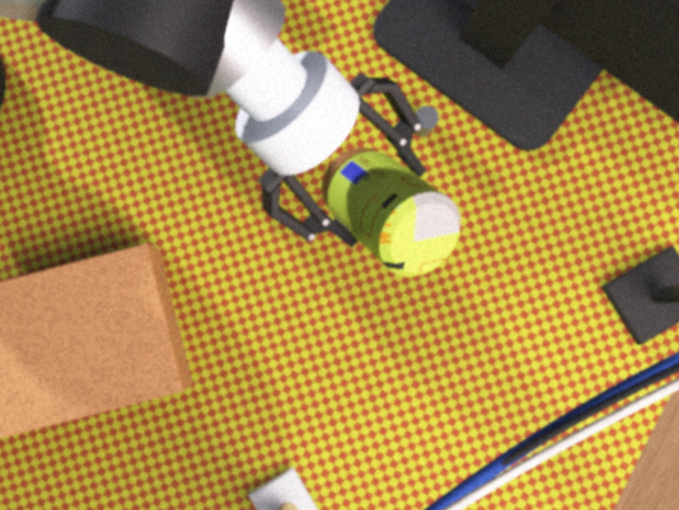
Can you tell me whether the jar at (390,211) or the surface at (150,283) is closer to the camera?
jar at (390,211)

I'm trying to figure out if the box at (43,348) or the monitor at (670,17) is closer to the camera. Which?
monitor

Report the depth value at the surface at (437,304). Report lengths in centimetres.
85.8

